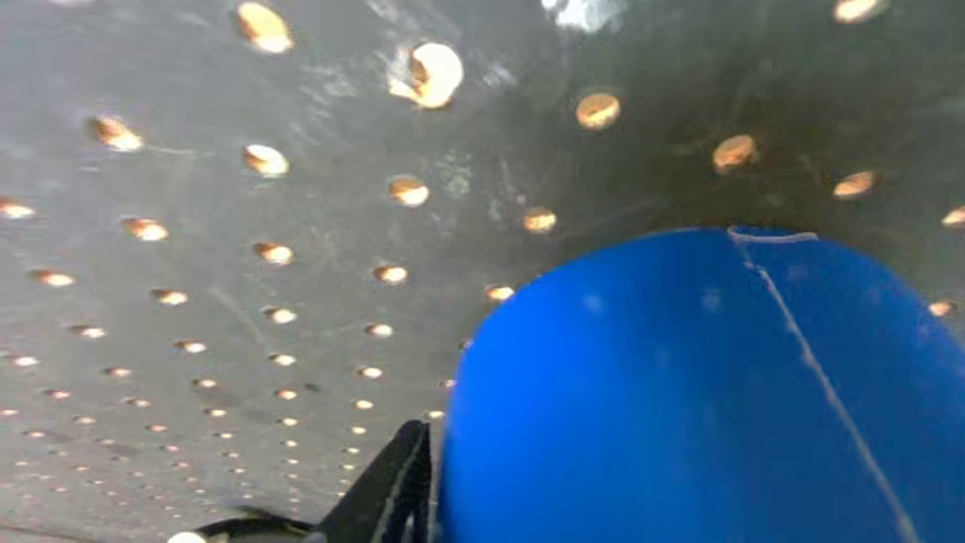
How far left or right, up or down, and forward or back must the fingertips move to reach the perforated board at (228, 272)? Left 5 centimetres; up 3 centimetres; forward 1 centimetre.
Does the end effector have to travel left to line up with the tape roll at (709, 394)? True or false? False.
